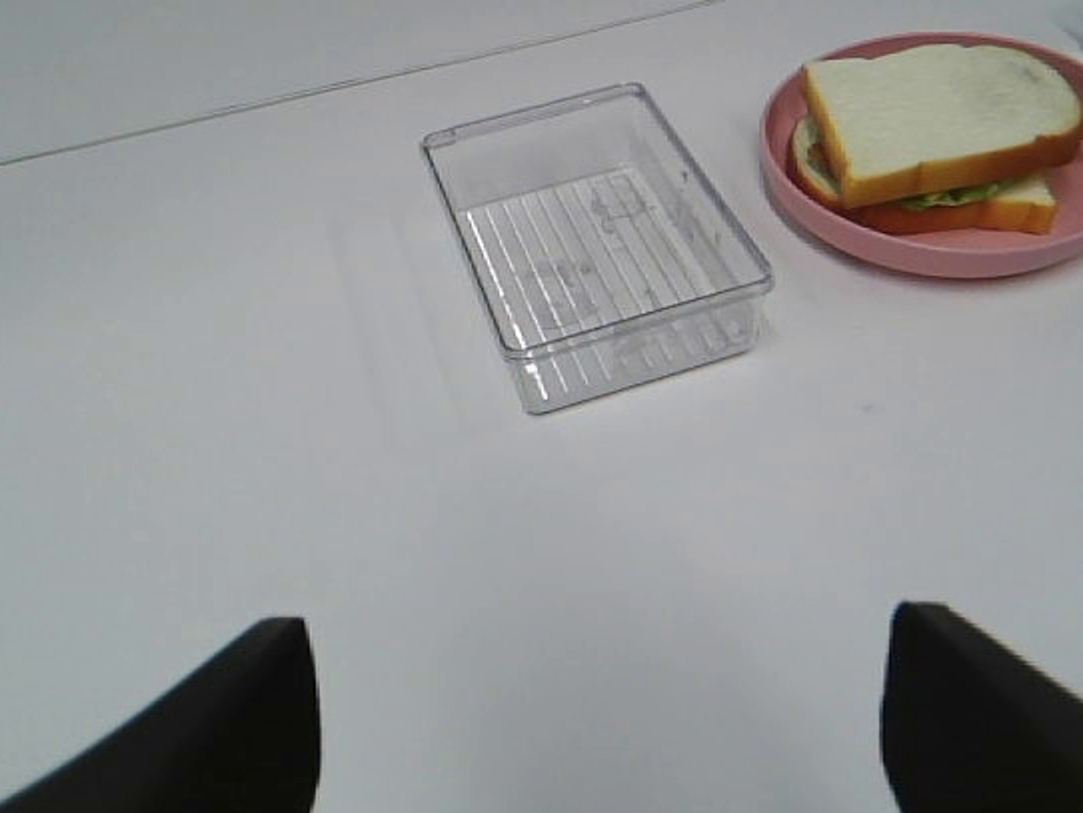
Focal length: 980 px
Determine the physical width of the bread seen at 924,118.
approx. 13 cm
